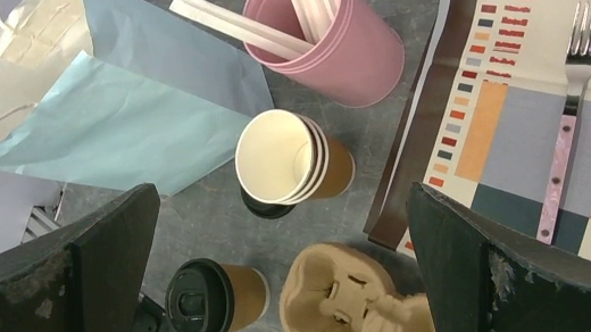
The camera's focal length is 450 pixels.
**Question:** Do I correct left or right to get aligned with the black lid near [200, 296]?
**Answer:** left

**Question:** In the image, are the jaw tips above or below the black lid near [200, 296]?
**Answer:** above

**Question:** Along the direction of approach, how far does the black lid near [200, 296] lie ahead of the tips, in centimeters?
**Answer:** 8.6

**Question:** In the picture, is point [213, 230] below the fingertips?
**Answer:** yes

